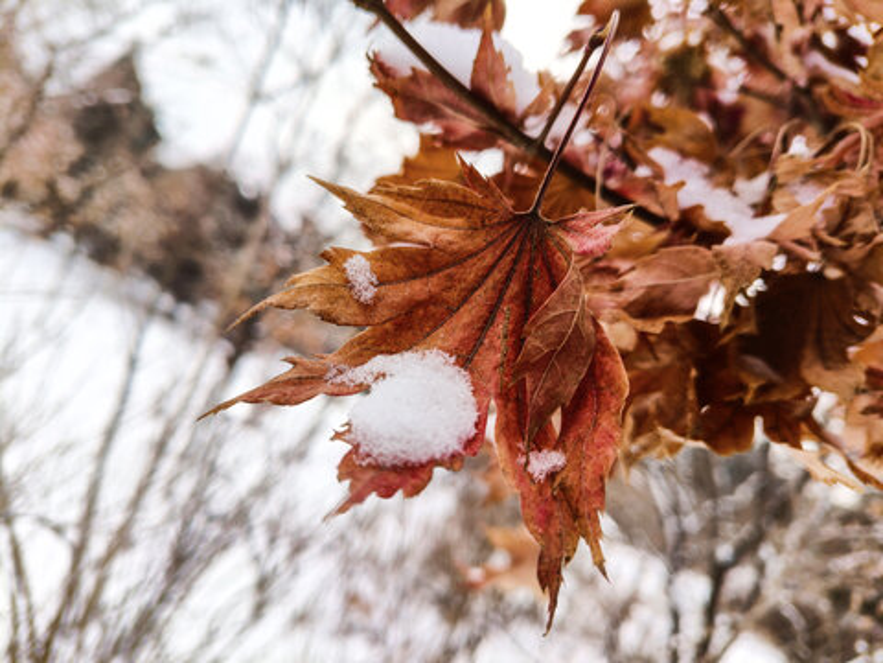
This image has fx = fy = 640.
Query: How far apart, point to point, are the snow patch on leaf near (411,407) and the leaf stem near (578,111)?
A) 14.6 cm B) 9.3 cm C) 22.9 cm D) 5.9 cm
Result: D)
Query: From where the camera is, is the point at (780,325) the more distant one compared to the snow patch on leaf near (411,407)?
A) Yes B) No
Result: A)
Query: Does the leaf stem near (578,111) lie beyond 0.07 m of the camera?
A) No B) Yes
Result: B)
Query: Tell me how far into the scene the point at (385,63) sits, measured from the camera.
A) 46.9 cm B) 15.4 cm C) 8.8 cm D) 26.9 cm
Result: B)
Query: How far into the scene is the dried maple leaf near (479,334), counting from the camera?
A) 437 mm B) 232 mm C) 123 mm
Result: C)
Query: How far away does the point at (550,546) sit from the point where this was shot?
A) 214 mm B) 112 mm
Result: B)
